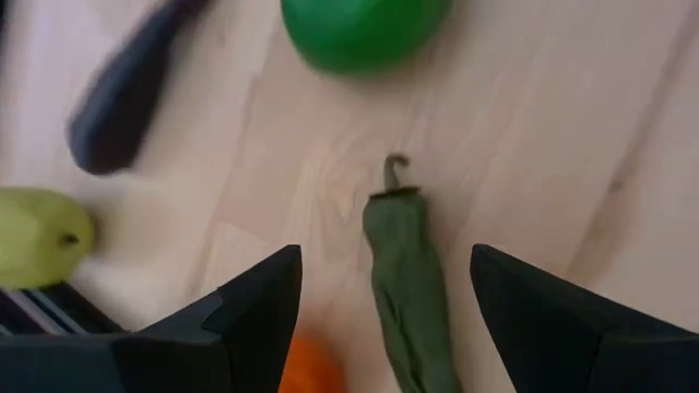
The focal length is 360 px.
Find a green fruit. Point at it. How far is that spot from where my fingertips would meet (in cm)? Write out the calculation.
Where the fingertips would meet: pixel (385, 261), depth ≈ 11.0 cm
Green fruit: pixel (47, 230), depth ≈ 23.2 cm
Forward = object depth - fingertip depth = 23.2 - 11.0 = 12.2 cm
Right of the fingertips ≈ -21.2 cm
Down from the fingertips ≈ 0.2 cm
Total distance = √(forward² + right² + down²) = √(12.2² + (-21.2)² + 0.2²) = 24.5 cm
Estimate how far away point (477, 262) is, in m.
0.101
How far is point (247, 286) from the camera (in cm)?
7.5
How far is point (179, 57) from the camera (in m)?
0.237
